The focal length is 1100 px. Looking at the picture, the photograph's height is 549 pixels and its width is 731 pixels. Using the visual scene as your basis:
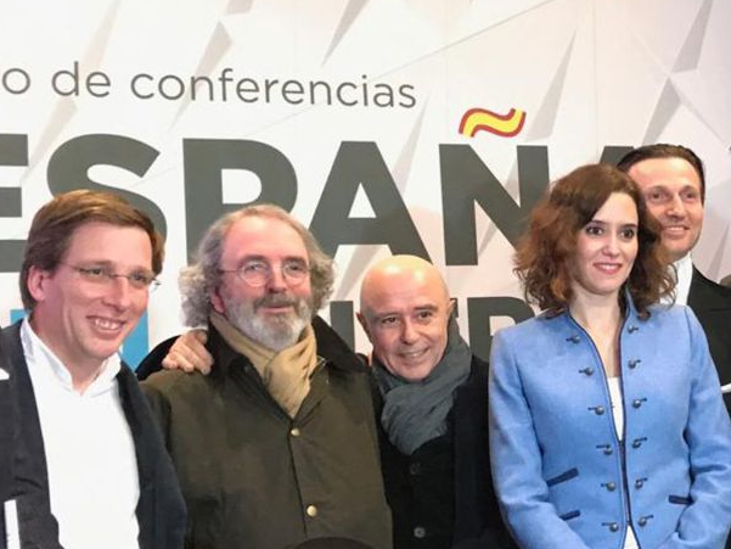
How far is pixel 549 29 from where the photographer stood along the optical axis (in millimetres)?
5000

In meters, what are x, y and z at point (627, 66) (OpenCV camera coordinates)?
(1.21, -0.96, 5.05)

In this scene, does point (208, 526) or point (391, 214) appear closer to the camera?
point (208, 526)

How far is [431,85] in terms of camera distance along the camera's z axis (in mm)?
4862

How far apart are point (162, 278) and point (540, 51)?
1.96 metres

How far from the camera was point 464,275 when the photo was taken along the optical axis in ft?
15.9

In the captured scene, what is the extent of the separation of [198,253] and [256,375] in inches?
19.2

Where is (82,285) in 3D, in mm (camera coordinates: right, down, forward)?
(-648, 26, 2572)

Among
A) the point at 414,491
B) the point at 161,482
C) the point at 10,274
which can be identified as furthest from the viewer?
the point at 10,274

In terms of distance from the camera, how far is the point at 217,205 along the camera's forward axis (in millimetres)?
4642

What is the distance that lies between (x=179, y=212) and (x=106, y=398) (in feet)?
6.79

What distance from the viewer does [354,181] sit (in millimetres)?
4755

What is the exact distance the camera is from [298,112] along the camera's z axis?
15.5 ft

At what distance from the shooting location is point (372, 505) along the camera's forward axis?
113 inches

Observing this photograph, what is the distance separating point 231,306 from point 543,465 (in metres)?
0.95

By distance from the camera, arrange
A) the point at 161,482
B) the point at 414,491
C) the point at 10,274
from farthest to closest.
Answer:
1. the point at 10,274
2. the point at 414,491
3. the point at 161,482

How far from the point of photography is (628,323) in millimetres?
2760

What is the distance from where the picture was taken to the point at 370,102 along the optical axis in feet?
15.7

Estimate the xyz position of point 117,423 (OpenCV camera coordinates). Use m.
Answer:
(-0.58, 0.35, 2.60)

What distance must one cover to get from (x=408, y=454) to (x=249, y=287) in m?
0.63

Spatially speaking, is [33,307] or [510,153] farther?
[510,153]

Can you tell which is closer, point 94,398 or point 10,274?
point 94,398

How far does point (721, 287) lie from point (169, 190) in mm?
2368
